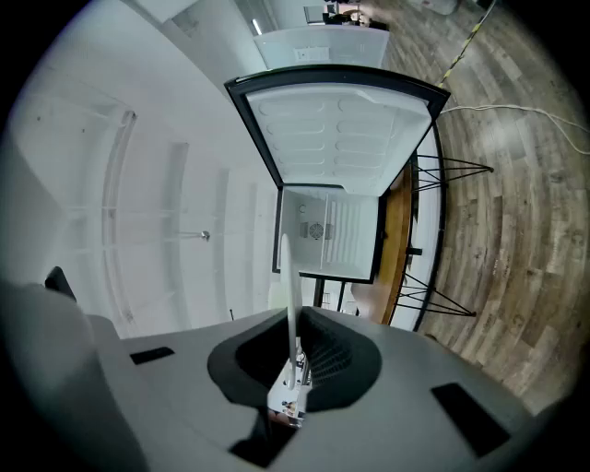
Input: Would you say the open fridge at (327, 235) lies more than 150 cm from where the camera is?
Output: No
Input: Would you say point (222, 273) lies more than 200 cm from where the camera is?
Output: Yes
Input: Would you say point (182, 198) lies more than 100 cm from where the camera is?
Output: Yes
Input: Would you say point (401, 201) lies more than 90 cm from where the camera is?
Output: No
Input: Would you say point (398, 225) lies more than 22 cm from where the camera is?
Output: Yes
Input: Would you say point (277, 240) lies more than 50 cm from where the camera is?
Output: Yes
